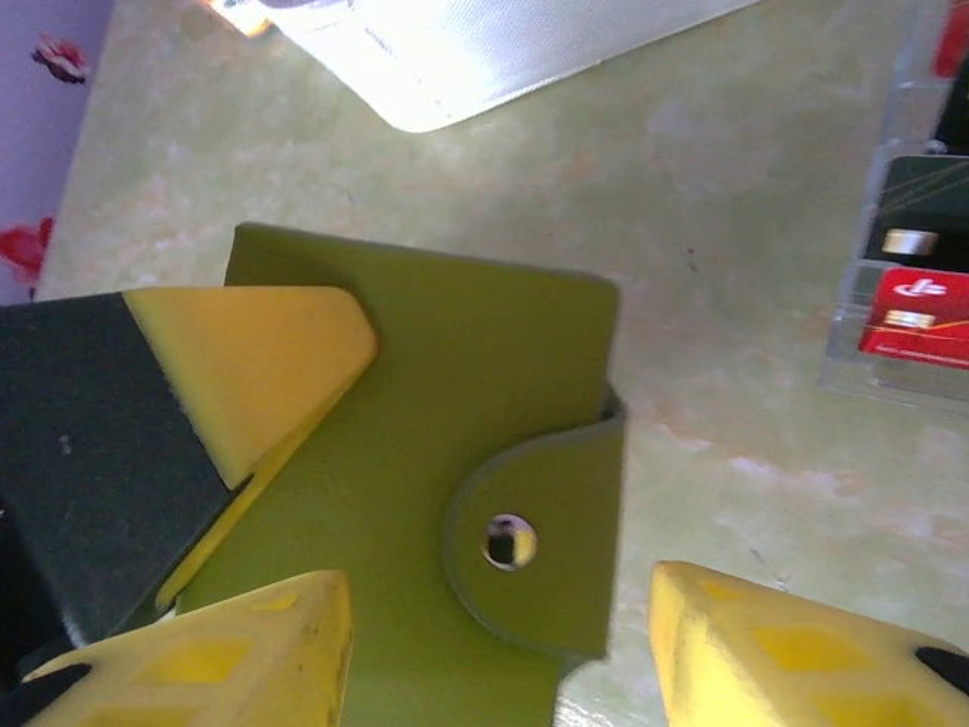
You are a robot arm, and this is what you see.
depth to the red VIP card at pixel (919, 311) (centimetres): 17.3
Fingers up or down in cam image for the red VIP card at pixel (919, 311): up
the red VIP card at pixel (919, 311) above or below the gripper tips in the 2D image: above
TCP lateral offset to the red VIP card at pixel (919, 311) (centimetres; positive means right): 12.6
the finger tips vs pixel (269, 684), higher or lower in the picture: higher
